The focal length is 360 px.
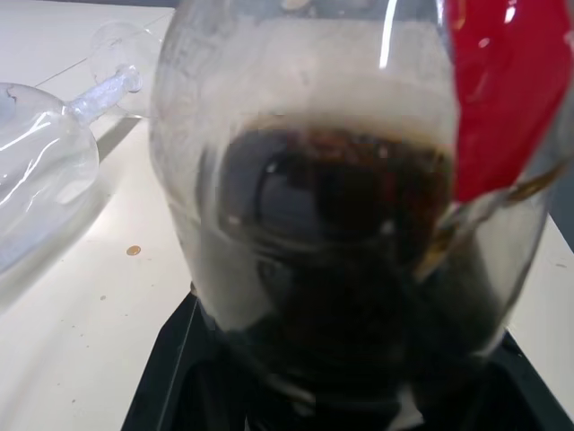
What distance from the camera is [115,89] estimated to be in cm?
21.8

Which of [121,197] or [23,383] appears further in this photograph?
[121,197]

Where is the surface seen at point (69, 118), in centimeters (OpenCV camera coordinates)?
(-10.9, -5.0, 17.6)

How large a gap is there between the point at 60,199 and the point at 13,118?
4.1 cm

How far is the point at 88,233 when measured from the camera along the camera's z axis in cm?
17.8

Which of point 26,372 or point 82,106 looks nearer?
point 26,372

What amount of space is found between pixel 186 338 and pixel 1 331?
12.4 cm

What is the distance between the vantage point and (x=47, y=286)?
15.3 cm

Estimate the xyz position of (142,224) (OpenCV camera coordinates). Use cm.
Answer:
(-7.5, 0.4, 18.4)

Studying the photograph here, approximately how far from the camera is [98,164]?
0.185 metres

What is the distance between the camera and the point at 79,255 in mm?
167

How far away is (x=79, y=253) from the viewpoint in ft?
0.551

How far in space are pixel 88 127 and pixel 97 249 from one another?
6.6cm

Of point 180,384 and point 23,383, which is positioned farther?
point 23,383

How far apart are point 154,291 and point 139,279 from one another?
0.011 m

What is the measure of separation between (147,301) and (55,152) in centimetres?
8.9

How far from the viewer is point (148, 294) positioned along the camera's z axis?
152mm

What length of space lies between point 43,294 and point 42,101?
0.093m

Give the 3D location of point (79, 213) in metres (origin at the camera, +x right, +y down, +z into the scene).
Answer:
(-0.111, -0.002, 0.188)

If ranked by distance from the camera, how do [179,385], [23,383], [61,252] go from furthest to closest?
[61,252]
[23,383]
[179,385]

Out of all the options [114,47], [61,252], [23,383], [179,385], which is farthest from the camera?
[114,47]

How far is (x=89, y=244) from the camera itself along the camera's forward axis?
0.566 feet

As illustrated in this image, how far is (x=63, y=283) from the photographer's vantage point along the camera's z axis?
0.509ft
